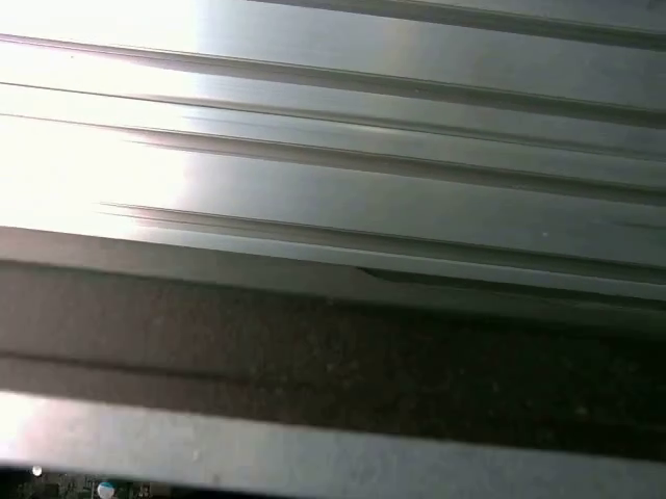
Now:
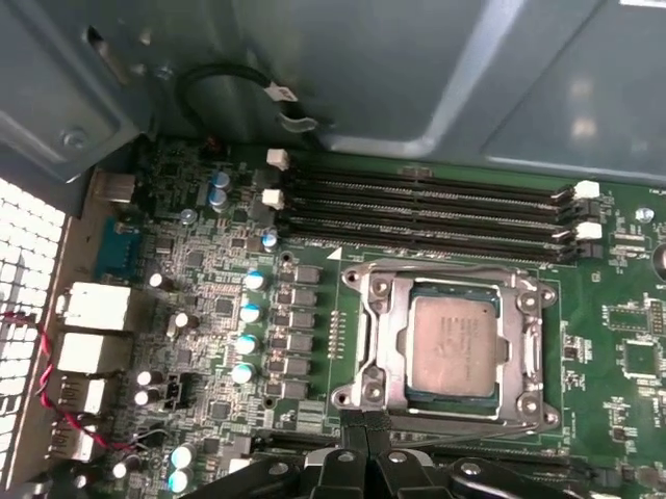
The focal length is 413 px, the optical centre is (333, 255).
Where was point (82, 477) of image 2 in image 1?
out of view
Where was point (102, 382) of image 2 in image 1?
out of view
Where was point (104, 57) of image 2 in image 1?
out of view
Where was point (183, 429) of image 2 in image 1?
out of view
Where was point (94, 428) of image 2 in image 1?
out of view
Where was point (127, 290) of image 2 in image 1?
out of view
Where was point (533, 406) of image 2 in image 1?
out of view
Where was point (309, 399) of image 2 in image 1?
out of view
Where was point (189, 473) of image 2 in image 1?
out of view
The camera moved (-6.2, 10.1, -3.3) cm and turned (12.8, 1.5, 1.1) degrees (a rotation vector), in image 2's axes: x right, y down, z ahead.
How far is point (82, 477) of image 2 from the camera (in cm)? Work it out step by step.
Same point in image 1: out of view, so can't triangulate
Depth ≈ 16.3 cm
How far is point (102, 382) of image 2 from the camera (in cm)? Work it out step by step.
Same point in image 1: out of view, so can't triangulate
Depth ≈ 16.7 cm
